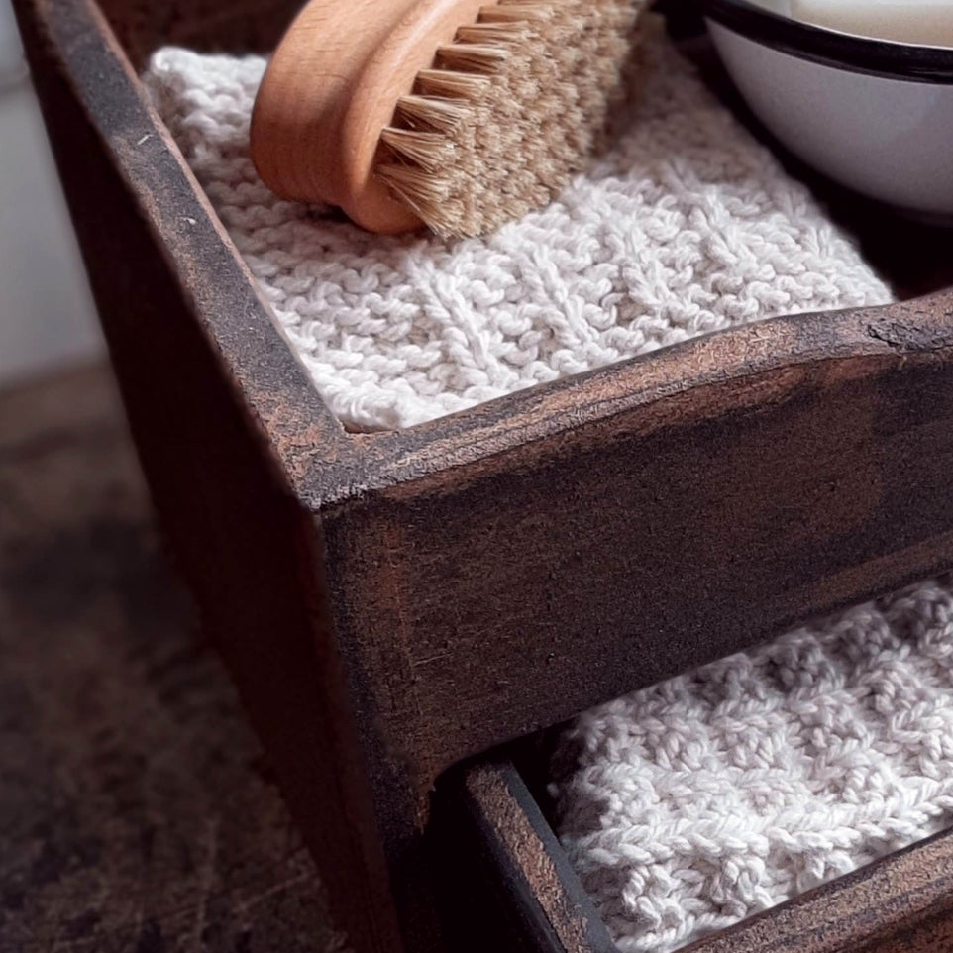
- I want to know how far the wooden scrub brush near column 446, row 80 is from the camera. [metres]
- 0.535 m
